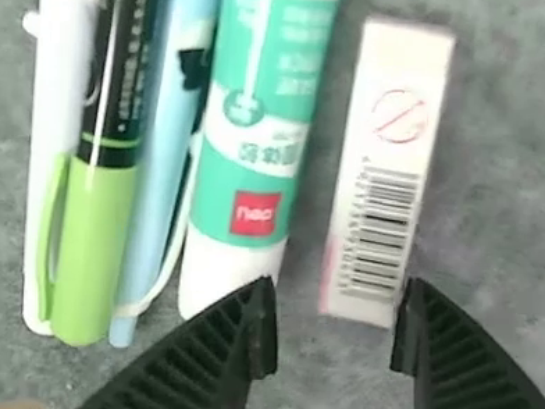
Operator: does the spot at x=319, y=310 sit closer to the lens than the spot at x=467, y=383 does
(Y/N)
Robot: N.
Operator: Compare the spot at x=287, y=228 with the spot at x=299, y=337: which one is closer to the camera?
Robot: The spot at x=287, y=228.
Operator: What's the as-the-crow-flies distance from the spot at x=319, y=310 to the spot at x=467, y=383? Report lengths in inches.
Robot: 2.0 inches.
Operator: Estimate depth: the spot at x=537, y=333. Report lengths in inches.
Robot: 5.6 inches.
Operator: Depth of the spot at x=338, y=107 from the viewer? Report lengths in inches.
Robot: 5.0 inches.
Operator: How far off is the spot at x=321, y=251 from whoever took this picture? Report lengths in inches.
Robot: 5.5 inches.
